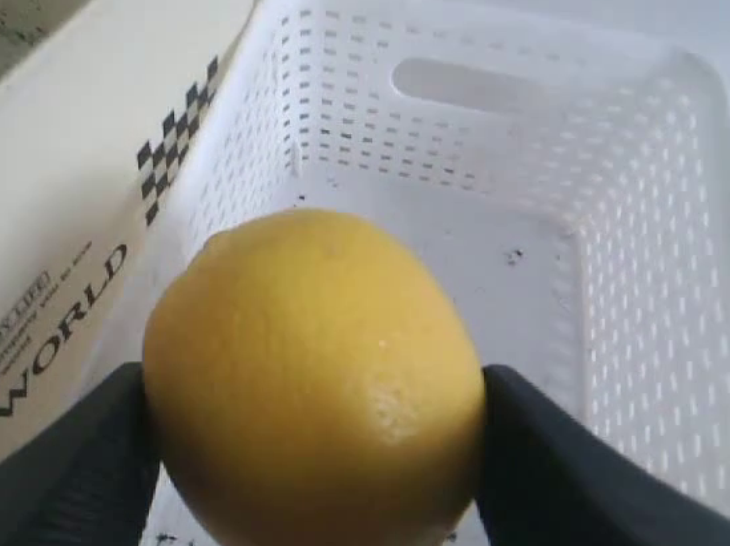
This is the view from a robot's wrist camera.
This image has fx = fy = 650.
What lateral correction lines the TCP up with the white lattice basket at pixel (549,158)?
3.6 in to the right
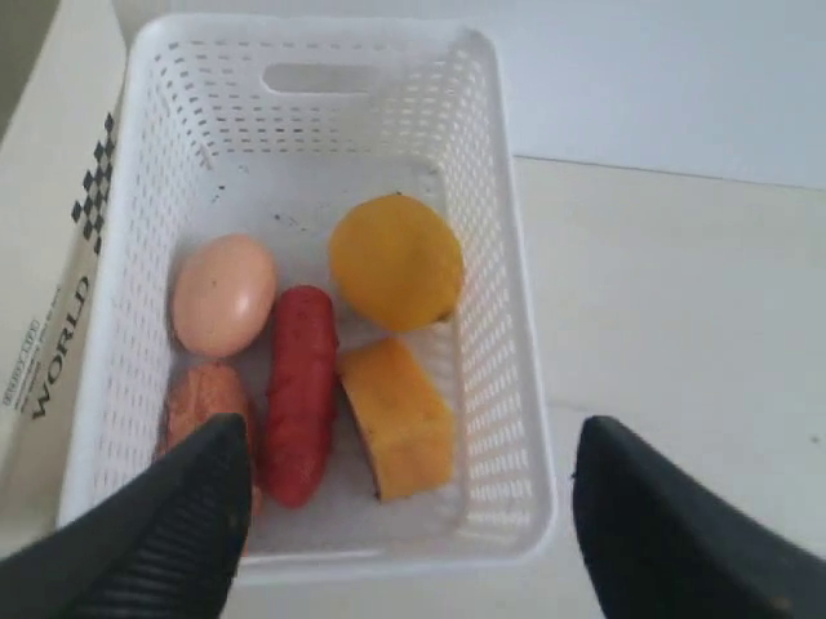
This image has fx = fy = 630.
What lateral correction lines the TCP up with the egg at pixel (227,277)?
3.0 in to the left
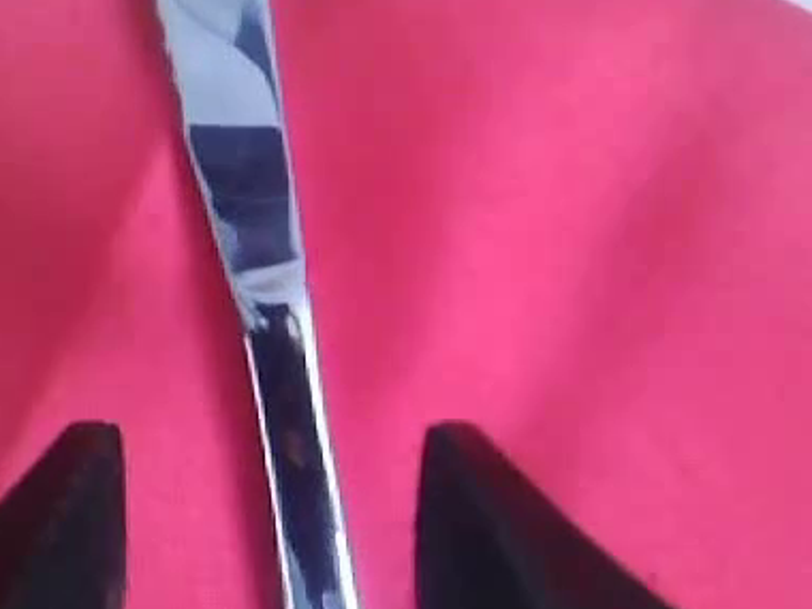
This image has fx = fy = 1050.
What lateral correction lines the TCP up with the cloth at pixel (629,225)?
2.0 in to the right
